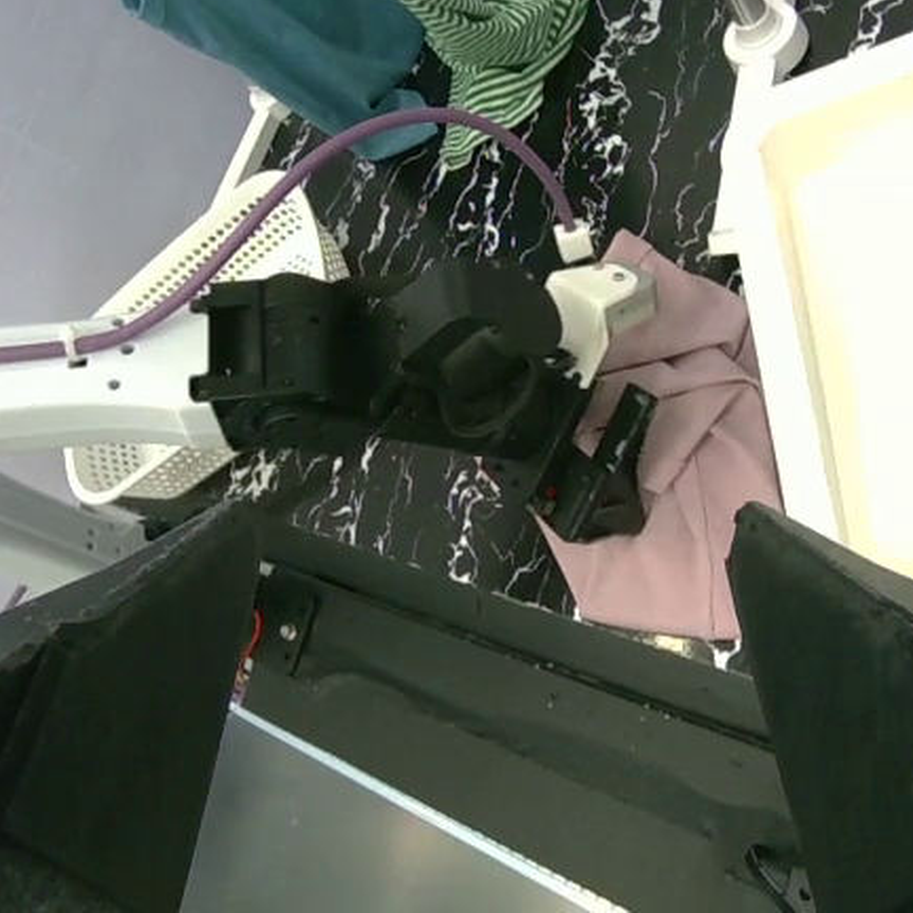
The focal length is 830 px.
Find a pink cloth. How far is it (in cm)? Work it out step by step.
Pixel: (660, 580)
Endpoints: (638, 629), (715, 285)
Size in the image = sqrt((715 - 638)^2 + (629 - 285)^2) = 353 px
True size: about 23.7 cm
Depth = focal length * true size / size in the image = 830 * 23.7 / 353 = 55.7 cm
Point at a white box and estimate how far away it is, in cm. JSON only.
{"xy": [876, 163], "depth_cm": 29.4}
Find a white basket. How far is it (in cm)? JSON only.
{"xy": [104, 474], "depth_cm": 84.2}
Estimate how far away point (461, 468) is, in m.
0.675
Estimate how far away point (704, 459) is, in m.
0.524
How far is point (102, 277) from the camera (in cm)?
93.0
